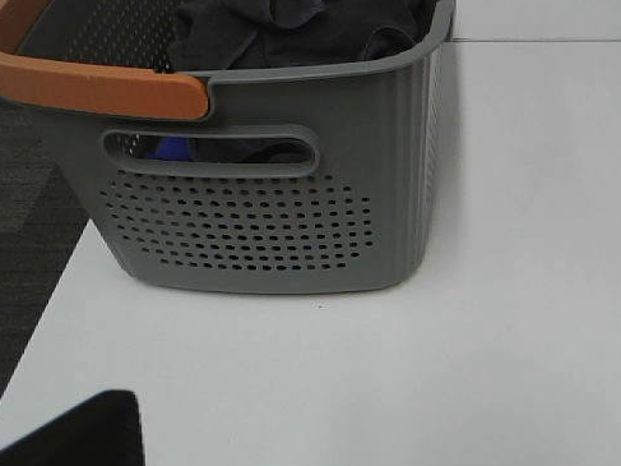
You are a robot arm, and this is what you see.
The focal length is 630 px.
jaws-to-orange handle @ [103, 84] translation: left: 13.4 centimetres, up: 4.9 centimetres and forward: 20.6 centimetres
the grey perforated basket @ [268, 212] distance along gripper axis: 25.4 centimetres
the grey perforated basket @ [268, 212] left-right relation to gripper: left
